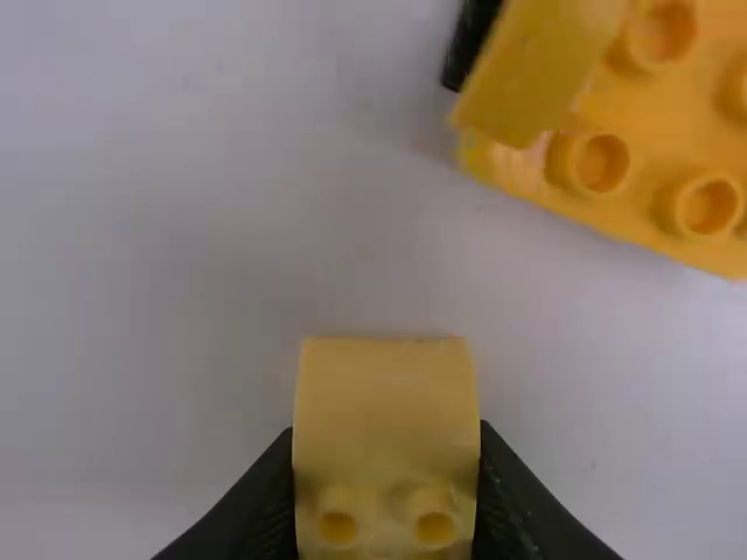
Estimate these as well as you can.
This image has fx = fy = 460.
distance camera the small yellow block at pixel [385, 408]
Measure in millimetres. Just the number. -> 76
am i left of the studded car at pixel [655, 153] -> Yep.
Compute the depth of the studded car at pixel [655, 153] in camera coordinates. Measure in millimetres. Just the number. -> 62
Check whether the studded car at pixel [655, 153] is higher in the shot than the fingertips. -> Yep.
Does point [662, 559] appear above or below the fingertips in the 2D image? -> Below.
